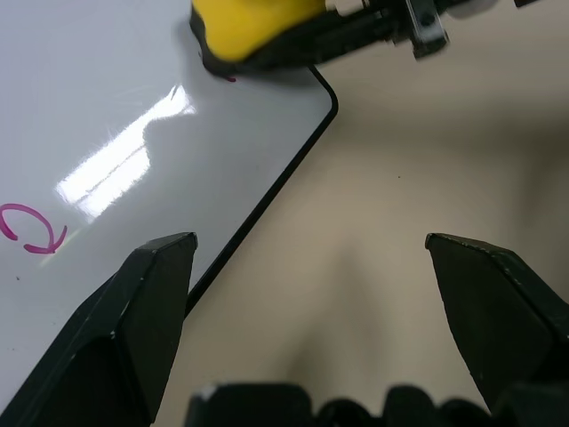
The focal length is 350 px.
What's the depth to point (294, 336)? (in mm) ~152 mm
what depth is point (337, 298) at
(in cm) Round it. ~17 cm
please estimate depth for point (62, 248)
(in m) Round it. ~0.12 m
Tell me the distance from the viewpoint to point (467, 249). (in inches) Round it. ~3 in
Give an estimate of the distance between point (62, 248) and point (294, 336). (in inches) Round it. ~4 in
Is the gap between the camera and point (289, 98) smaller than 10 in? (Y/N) Y
